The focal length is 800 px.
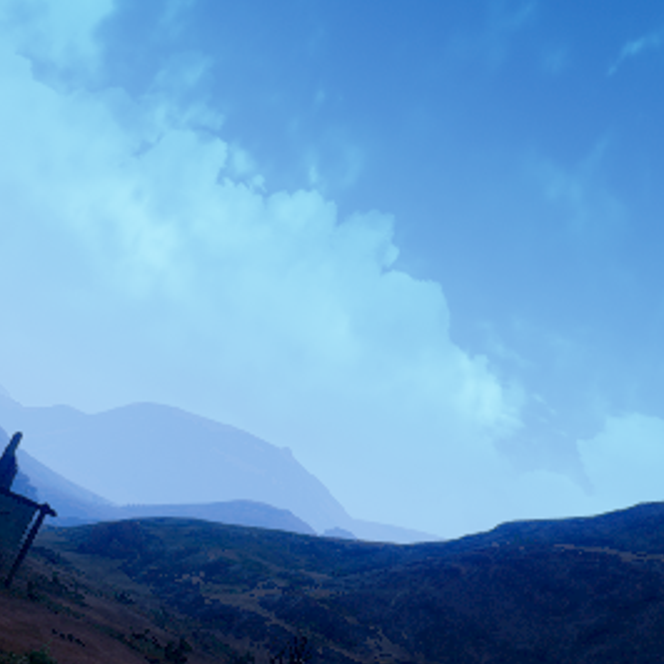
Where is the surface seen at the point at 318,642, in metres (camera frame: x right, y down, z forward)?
(-0.70, 12.20, 33.50)

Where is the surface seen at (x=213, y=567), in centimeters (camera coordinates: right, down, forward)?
(-714, 1344, 4805)

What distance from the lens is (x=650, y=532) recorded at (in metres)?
49.8

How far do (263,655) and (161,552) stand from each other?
838 inches

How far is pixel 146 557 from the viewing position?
166 feet

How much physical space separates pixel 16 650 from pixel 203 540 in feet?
150

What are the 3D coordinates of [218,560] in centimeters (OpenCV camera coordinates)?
(-698, 1327, 4899)

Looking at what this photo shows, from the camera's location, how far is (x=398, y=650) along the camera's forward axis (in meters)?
35.2

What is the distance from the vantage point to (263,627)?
34886 mm

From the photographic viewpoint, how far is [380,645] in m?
35.1

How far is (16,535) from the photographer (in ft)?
69.6

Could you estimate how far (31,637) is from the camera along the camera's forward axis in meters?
15.3

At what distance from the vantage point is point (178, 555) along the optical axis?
2001 inches

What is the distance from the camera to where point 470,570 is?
40.8 meters
